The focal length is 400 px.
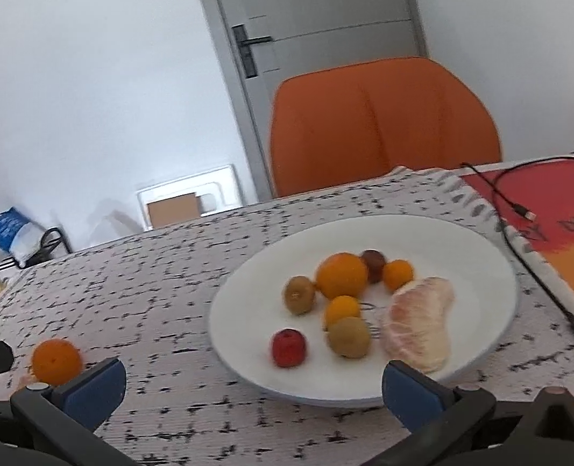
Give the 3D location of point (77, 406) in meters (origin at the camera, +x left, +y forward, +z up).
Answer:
(0.054, 0.086, -0.044)

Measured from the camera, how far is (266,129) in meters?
1.718

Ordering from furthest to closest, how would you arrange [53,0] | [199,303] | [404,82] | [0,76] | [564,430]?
1. [0,76]
2. [53,0]
3. [404,82]
4. [199,303]
5. [564,430]

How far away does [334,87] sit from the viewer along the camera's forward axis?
0.789 metres

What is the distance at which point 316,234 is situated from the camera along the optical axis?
34.8cm

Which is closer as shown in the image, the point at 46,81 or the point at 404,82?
the point at 404,82

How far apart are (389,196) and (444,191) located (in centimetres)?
6.7

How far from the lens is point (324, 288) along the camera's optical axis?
11.46 inches

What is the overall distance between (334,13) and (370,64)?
920mm

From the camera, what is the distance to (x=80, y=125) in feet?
5.444

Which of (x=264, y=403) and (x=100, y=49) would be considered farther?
(x=100, y=49)

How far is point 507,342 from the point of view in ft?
0.739

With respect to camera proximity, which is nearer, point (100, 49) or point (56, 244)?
point (100, 49)

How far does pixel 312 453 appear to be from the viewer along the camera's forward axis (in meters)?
0.189

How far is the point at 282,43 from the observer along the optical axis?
5.170 feet

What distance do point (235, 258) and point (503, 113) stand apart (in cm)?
114.2

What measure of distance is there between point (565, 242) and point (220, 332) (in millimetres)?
322

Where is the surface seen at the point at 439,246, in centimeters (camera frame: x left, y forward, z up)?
(-12.0, 30.2, -0.9)

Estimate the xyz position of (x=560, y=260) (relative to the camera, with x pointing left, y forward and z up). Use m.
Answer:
(-0.243, 0.295, -0.018)

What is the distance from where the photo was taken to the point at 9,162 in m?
1.695

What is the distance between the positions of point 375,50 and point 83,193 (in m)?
1.517

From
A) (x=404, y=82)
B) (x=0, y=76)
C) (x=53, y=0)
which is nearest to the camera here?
(x=404, y=82)

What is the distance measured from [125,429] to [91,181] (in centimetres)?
179.5
